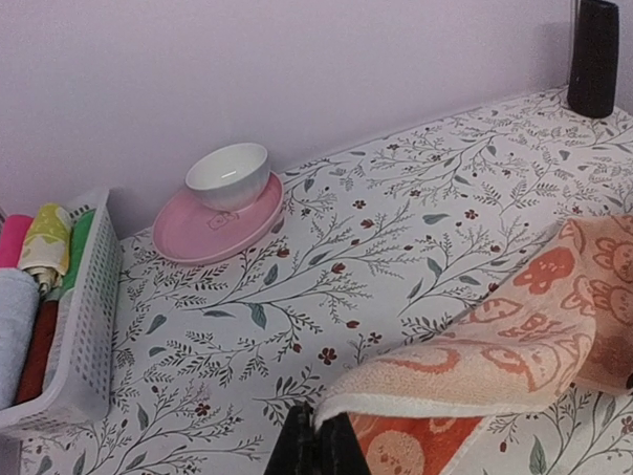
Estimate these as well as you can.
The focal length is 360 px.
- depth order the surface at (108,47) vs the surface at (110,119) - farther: The surface at (110,119)
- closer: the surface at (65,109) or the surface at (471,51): The surface at (65,109)
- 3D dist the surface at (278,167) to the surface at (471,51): 40.1 cm
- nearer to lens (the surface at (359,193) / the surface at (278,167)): The surface at (359,193)
